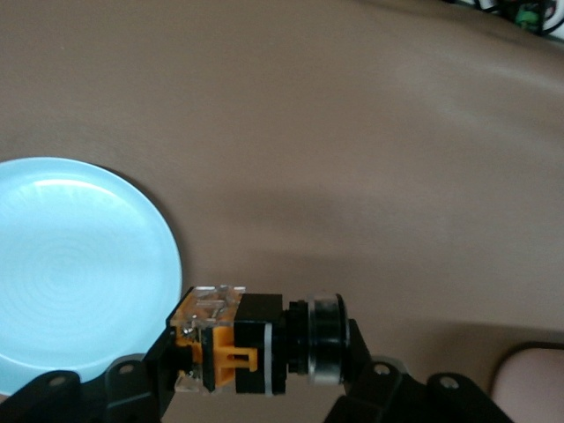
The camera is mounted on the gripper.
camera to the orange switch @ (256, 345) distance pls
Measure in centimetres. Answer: 12.0 centimeters
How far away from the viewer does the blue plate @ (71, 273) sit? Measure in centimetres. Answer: 26.9 centimeters
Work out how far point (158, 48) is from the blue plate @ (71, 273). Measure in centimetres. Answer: 19.4 centimeters
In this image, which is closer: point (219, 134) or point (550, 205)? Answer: Point (219, 134)
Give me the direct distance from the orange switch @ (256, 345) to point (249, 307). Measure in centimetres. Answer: 1.6 centimeters
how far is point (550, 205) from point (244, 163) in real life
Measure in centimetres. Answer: 33.4 centimeters
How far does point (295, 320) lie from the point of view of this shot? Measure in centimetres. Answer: 12.9 centimeters
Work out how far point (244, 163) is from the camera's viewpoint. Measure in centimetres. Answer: 29.7 centimeters
